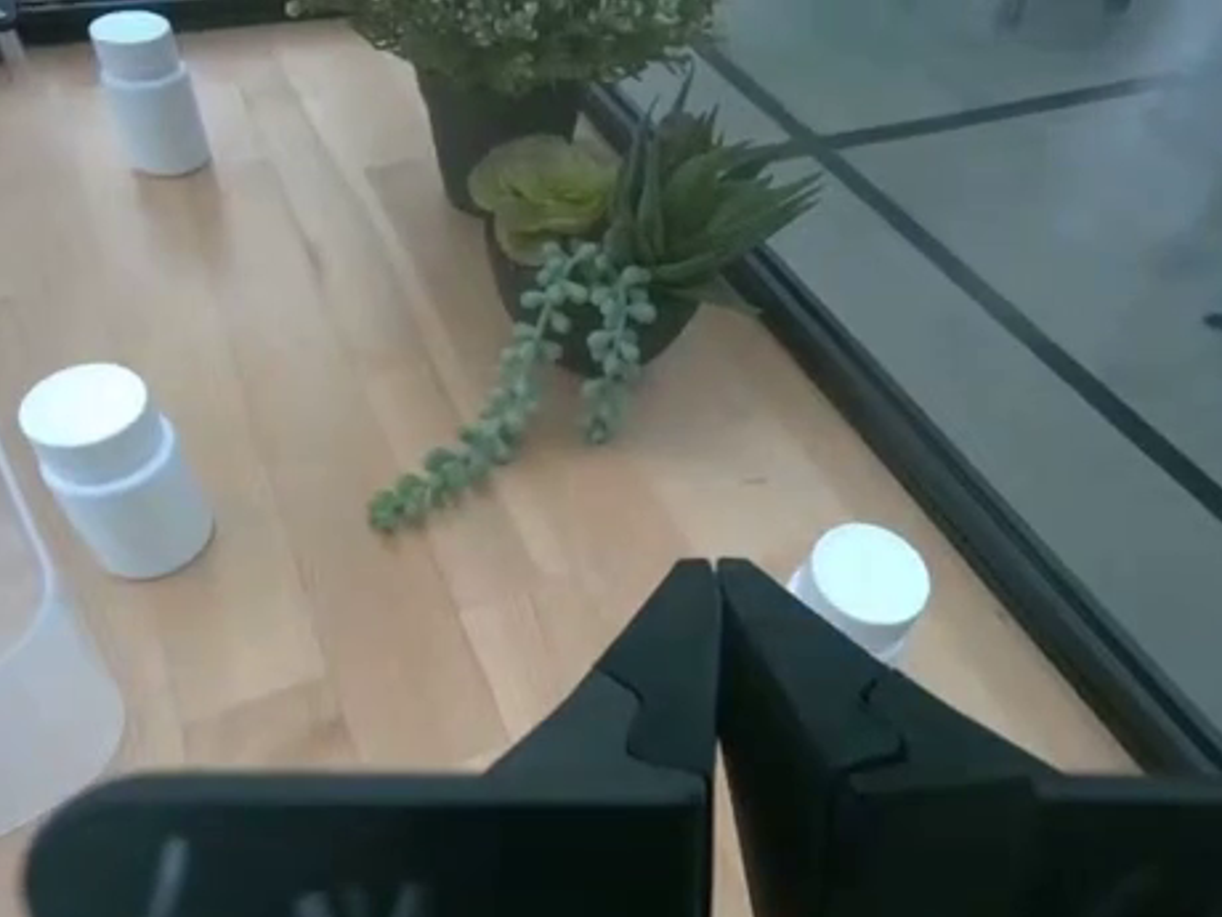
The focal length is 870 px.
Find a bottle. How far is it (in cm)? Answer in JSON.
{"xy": [99, 431], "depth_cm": 25.8}
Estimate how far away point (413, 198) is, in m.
0.47
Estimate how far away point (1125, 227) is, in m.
2.35
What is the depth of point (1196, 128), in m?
2.77
